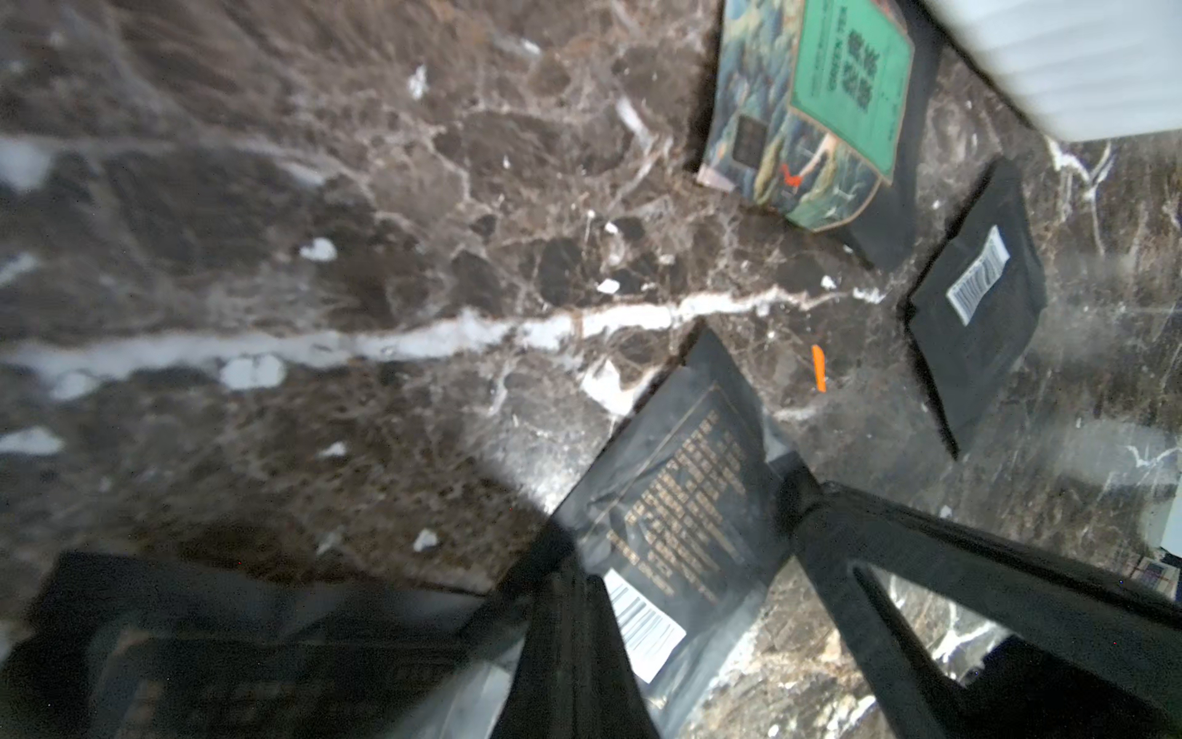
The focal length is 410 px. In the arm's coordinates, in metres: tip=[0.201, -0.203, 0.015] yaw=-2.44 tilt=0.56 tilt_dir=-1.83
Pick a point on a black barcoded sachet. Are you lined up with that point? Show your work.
Black barcoded sachet: pixel (678, 524)
Spot straight below the gripper: (573, 582)
Error right in the image: about 0.028 m
Error up in the image: about 0.007 m
Image right, in the arm's axes = (cos(yaw), sin(yaw)) = (cos(-2.44), sin(-2.44)) = (-0.764, -0.645)
Image up, in the arm's axes = (-sin(yaw), cos(yaw)) = (0.645, -0.764)
Move = error right * image right + error up * image up = 0.028 * (-0.764, -0.645) + 0.007 * (0.645, -0.764) = (-0.017, -0.023) m
Goal = tip + move = (0.201, -0.203) + (-0.017, -0.023) = (0.184, -0.226) m
Distance to move = sqrt((-0.017)^2 + (-0.023)^2) = 0.029 m
Lined up (within 0.02 m)? 0.029 >= 0.02, so no
